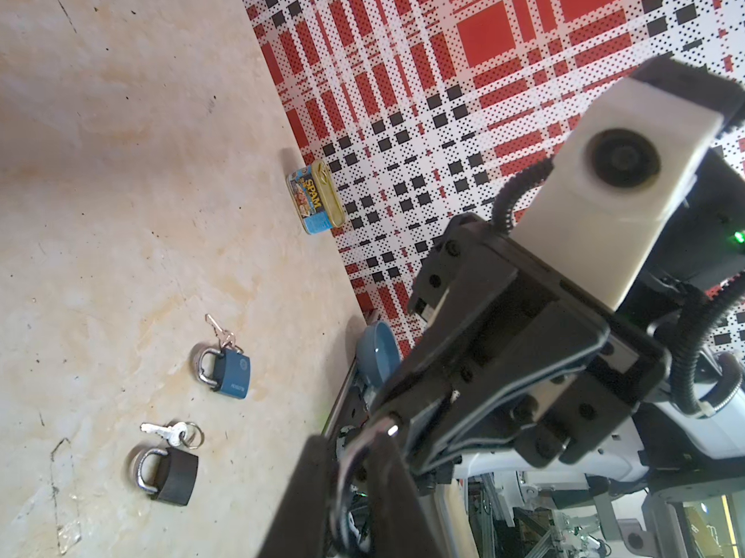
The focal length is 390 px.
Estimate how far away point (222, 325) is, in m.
0.381
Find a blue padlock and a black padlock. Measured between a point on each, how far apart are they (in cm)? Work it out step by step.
Blue padlock: at (227, 380), depth ≈ 34.9 cm
Black padlock: at (178, 465), depth ≈ 28.5 cm
Offset across the image ≈ 4.1 cm
Depth offset = 34.9 - 28.5 = 6.4 cm
Total distance = √(offset across the image² + depth offset²) = √(4.1² + 6.4²) = 7.6 cm
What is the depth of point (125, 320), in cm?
29.1
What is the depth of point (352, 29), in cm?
64.6
